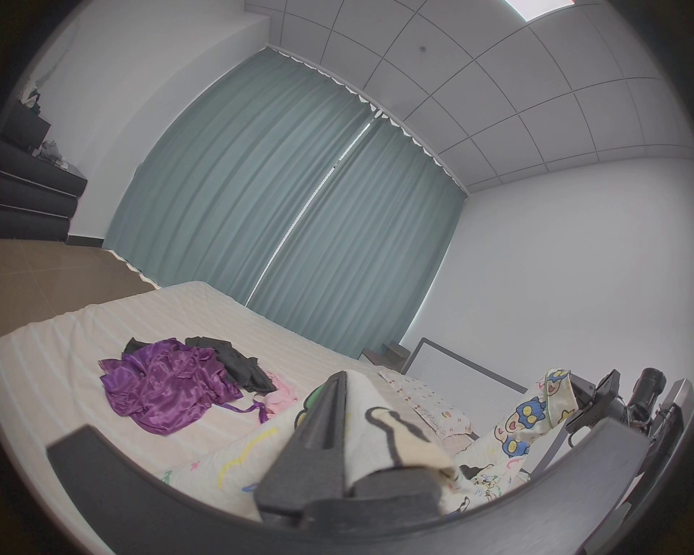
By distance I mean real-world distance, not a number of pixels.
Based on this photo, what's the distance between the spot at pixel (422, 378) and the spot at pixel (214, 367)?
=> 5.4 ft
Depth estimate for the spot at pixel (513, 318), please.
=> 3.5 ft
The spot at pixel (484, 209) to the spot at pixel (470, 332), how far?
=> 5.0 ft
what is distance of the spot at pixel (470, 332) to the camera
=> 4.4 ft
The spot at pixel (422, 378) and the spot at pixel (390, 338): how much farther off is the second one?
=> 1.7 ft
